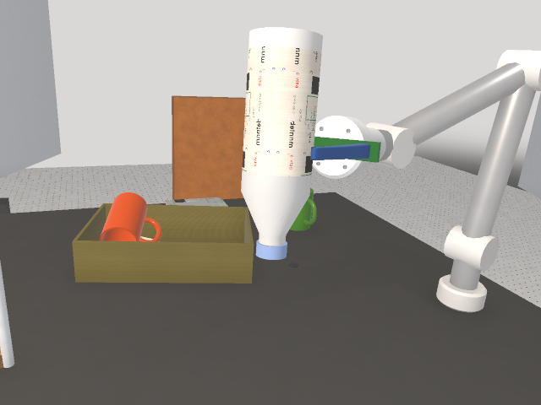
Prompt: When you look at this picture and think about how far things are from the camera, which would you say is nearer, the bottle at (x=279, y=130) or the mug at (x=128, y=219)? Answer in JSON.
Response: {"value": "bottle"}

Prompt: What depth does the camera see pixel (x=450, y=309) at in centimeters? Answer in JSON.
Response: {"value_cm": 74.4}

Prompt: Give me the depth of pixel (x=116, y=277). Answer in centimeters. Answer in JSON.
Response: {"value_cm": 75.7}

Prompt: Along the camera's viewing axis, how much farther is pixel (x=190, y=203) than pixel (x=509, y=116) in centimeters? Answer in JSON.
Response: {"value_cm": 45.6}

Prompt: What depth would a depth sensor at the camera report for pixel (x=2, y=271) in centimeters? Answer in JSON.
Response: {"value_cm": 77.3}

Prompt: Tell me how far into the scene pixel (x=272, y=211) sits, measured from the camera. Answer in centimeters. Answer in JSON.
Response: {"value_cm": 39.7}

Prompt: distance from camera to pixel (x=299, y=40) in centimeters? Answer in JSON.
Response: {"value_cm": 36.6}

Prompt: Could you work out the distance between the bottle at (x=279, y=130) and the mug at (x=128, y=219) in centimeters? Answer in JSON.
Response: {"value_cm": 48.5}

